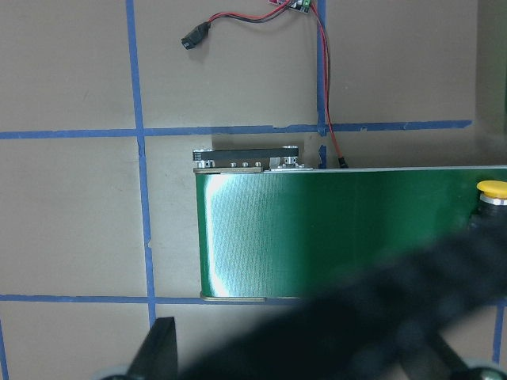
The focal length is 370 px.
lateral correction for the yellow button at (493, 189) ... right
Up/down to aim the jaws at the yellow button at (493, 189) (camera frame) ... up
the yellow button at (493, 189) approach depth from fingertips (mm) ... 235
